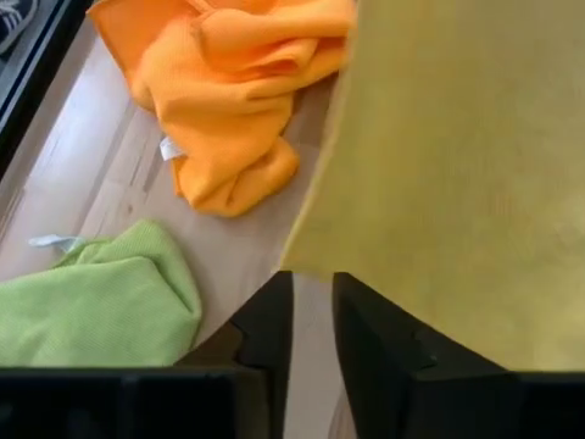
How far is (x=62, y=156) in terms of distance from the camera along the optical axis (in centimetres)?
32.3

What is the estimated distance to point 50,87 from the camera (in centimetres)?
34.7

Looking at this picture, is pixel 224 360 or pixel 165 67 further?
pixel 165 67

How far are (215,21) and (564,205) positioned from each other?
23.9cm

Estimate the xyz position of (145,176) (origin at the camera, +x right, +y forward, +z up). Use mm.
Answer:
(-114, 303, 33)

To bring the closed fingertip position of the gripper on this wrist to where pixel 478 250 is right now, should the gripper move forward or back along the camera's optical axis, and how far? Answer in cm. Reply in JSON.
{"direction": "forward", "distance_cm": 11.4}

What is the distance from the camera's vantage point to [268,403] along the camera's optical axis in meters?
0.05

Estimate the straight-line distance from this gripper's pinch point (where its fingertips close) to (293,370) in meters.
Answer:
0.15

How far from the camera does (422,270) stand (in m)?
0.22

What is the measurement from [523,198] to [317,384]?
0.16 metres

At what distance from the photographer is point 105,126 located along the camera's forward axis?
324 mm

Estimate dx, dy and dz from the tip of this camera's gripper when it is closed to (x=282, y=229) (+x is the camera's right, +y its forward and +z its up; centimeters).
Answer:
(-1.5, 16.2, 1.3)

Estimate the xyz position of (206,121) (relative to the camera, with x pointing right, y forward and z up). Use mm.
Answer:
(-58, 263, 66)

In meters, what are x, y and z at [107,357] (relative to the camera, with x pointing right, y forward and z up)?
(-0.116, 0.242, -0.087)

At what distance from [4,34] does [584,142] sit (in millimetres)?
2075

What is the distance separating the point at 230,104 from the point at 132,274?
128 millimetres

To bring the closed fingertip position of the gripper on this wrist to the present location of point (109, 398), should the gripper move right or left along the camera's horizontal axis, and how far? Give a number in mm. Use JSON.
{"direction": "left", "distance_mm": 23}

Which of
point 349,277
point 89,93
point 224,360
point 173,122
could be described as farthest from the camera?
point 89,93

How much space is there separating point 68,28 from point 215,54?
0.19m

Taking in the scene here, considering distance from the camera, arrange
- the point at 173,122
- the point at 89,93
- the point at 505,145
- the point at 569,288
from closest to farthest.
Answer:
the point at 569,288 < the point at 505,145 < the point at 173,122 < the point at 89,93

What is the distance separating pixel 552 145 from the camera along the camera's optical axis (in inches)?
9.05

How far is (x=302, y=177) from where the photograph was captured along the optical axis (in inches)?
11.04

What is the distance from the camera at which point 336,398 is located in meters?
0.23

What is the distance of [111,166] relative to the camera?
12.25 inches

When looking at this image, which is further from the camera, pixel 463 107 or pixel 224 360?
pixel 463 107

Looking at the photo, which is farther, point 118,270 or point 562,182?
point 118,270

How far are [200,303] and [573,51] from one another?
0.913 ft
